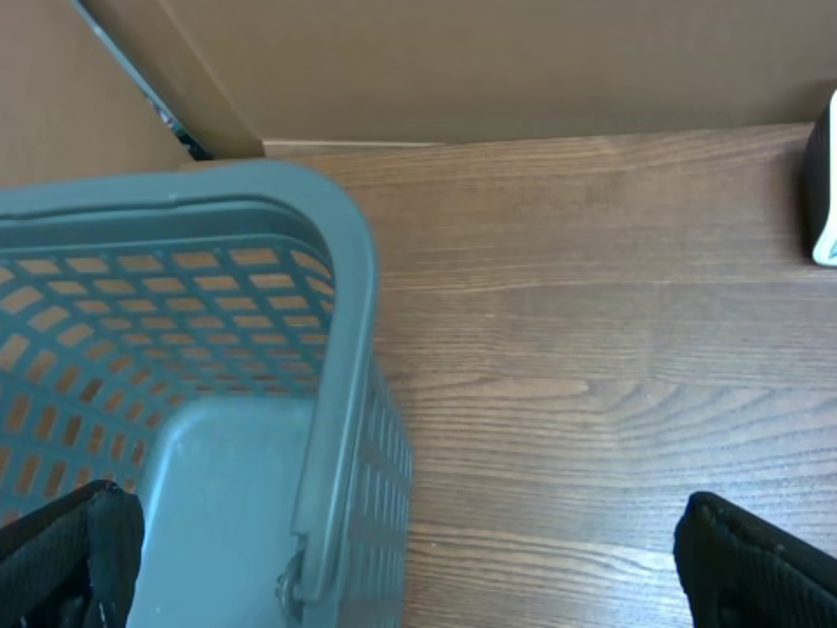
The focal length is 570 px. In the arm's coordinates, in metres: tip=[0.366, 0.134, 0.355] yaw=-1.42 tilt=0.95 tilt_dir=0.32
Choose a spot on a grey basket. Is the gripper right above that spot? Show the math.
Grey basket: pixel (108, 328)
Going straight down, the gripper lands at: (514, 584)
Gap right in the image ≈ -0.252 m
Gap up in the image ≈ 0.154 m
Image right, in the arm's axes = (cos(yaw), sin(yaw)) = (cos(-1.42), sin(-1.42)) = (0.150, -0.989)
Image up, in the arm's axes = (-sin(yaw), cos(yaw)) = (0.989, 0.150)
Move = gap right × image right + gap up × image up = -0.252 × (0.150, -0.989) + 0.154 × (0.989, 0.150) = (0.115, 0.272) m
Goal = tip + move = (0.366, 0.134) + (0.115, 0.272) = (0.481, 0.406) m
Length of the move = √(0.115² + 0.272²) = 0.295 m
Lined up (within 0.02 m)? 0.295 ≥ 0.02, so no
